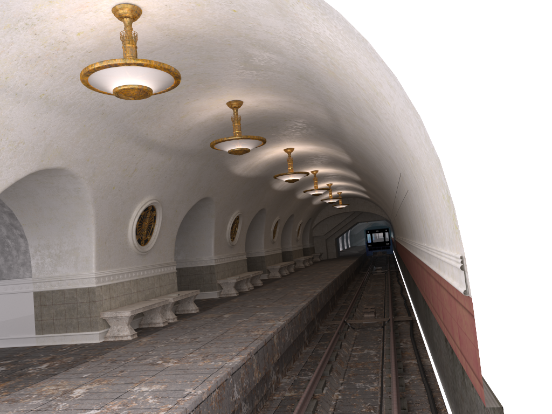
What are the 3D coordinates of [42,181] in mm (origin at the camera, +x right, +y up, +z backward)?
(-3776, 414, -7725)

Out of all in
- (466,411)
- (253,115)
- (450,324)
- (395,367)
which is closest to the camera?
(450,324)

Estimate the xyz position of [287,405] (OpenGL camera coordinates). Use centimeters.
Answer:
(18, -301, -726)

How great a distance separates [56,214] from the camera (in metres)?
8.42

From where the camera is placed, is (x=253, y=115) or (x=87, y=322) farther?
(x=253, y=115)

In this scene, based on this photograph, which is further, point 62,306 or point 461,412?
point 62,306

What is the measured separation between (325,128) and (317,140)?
218cm

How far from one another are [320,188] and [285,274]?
17.7ft

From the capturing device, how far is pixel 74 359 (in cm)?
712

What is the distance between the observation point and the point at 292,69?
20.3ft

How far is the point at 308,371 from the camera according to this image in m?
9.03

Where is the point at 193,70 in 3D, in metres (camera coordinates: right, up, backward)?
(-1.19, 1.96, -6.86)

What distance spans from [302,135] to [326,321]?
5.92 metres

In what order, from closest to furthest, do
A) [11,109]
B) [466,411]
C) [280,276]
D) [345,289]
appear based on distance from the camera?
[466,411] < [11,109] < [280,276] < [345,289]

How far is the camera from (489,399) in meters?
3.09

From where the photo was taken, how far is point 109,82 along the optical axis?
4.75 metres

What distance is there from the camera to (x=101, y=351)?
756 centimetres

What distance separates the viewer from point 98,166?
311 inches

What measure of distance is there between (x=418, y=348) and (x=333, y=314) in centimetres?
574

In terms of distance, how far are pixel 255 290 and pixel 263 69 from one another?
9.72m

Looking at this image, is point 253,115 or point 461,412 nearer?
point 461,412

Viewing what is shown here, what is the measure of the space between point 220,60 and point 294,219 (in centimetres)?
1922

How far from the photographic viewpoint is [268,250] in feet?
68.3
